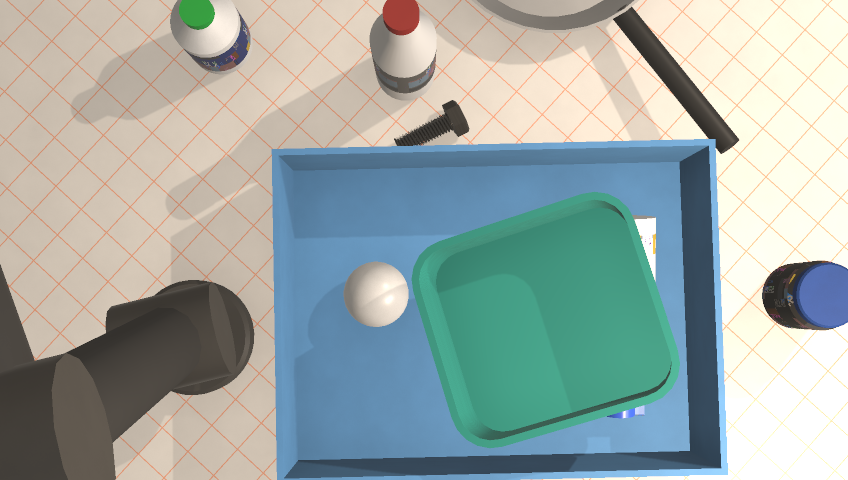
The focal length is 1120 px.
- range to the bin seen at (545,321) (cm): 101.4
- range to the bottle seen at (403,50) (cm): 96.3
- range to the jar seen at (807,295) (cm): 102.0
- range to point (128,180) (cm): 113.0
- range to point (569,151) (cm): 103.0
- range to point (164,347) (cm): 83.4
